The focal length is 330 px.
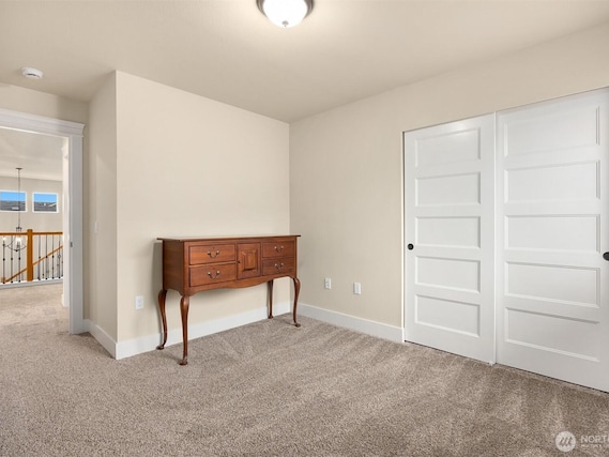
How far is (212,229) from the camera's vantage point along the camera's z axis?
3.39 meters

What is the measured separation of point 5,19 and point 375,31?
7.61 ft

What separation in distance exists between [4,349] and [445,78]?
4474mm

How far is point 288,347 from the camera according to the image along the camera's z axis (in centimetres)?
294

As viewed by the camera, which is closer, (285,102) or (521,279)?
(521,279)

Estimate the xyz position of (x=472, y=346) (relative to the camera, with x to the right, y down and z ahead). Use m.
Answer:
(1.38, 0.97, 2.64)

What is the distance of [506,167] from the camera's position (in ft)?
8.06

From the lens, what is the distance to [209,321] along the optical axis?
3312 mm

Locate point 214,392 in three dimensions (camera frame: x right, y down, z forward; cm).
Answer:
(-59, 108, 216)

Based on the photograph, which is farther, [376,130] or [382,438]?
[376,130]

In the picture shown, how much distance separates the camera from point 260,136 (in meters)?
3.85

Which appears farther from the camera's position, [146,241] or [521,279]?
[146,241]

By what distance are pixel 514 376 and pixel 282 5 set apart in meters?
2.88

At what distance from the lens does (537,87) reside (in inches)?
90.3

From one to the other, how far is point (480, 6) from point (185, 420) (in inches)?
116

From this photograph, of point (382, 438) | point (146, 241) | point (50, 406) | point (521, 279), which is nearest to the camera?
point (382, 438)

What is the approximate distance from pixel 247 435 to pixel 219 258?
1488mm

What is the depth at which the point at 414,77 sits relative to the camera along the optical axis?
283 centimetres

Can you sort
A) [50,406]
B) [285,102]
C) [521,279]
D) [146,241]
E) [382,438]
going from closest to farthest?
[382,438]
[50,406]
[521,279]
[146,241]
[285,102]

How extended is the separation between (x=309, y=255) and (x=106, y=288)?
2083 mm

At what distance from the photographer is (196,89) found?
10.2 feet

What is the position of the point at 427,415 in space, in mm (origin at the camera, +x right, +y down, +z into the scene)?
(714, 1084, 1866)

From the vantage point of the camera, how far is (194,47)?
2.37 m
